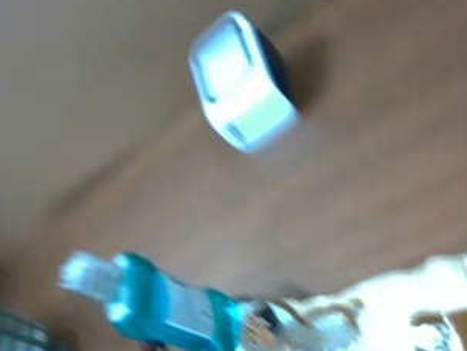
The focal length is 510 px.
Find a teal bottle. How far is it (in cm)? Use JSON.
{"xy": [174, 314], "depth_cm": 41.8}
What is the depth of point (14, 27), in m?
0.643
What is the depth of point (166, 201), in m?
0.686
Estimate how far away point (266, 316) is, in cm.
43.0
